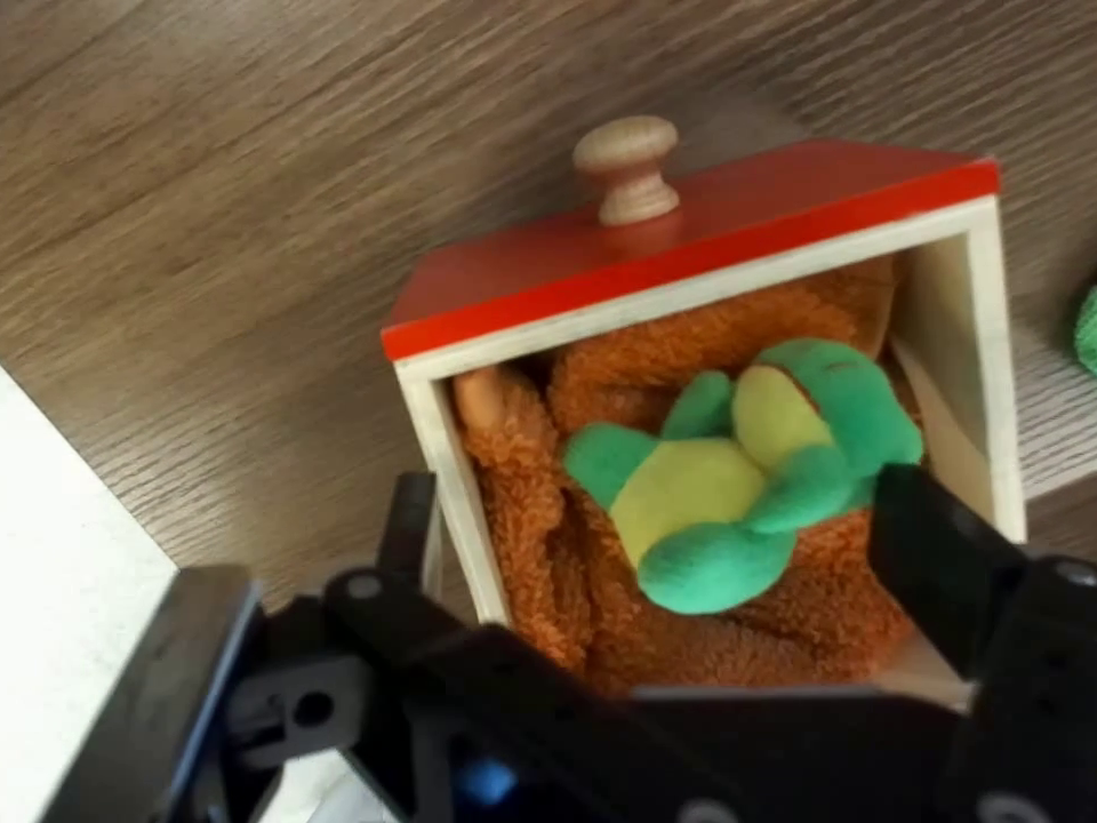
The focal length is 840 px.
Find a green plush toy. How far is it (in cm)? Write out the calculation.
Pixel: (702, 493)
Opposite edges: (621, 541), (888, 382)
Apparent size = √((888 − 621)² + (541 − 382)²) = 311 px
Actual size ≈ 5.8 cm
Depth = focal length × actual size / apparent size = 840 × 5.8 / 311 = 15.7 cm
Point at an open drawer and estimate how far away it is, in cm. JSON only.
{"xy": [690, 280], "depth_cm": 14.9}
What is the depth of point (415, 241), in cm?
24.4
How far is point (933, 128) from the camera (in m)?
0.229
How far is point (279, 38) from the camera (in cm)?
22.1
